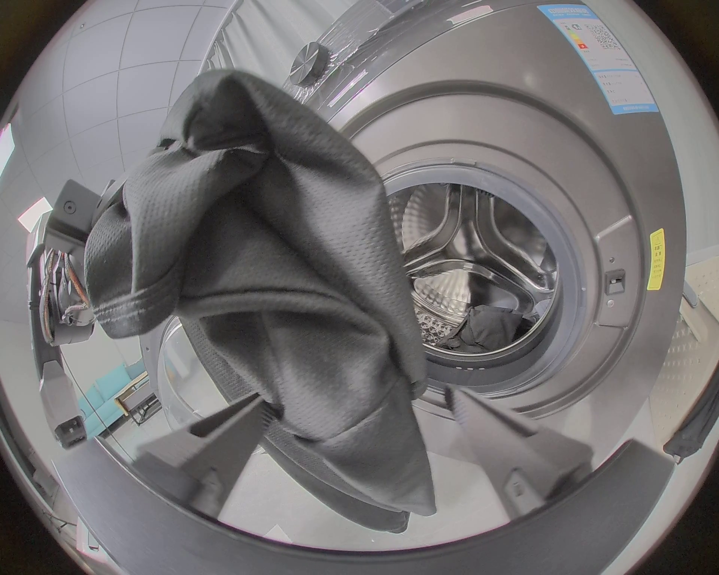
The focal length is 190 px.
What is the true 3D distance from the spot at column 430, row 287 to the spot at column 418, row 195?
Roughly 0.264 m
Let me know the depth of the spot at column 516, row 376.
Roughly 0.193 m
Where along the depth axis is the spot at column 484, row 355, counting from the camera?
Roughly 0.288 m
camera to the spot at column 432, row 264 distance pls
Roughly 0.512 m
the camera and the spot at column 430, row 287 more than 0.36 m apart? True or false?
True
